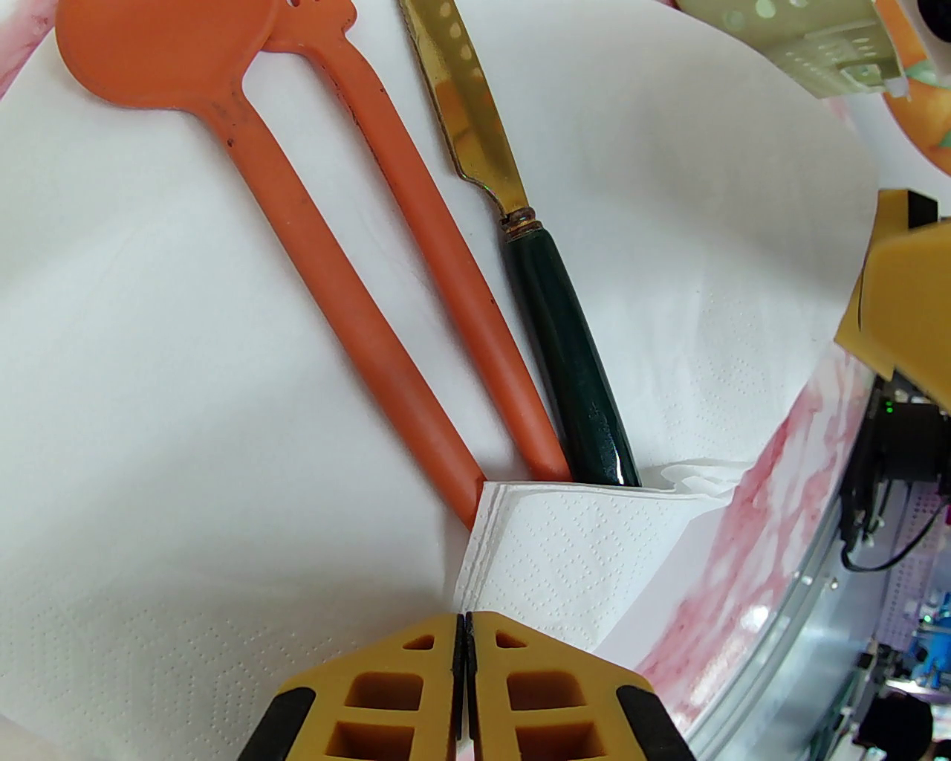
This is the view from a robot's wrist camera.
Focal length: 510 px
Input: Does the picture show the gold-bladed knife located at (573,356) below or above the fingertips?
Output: above
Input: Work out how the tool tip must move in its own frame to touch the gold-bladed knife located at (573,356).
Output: right 0.028 metres, up 0.043 metres, forward 0.026 metres
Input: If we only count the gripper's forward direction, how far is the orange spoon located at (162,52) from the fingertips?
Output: 0.014 metres
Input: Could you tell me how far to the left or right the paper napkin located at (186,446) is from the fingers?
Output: left 0.037 metres
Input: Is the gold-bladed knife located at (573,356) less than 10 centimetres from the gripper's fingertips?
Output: yes
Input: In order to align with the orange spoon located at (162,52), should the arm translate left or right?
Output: left
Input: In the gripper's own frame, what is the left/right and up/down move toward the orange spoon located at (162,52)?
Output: left 0.043 metres, up 0.105 metres
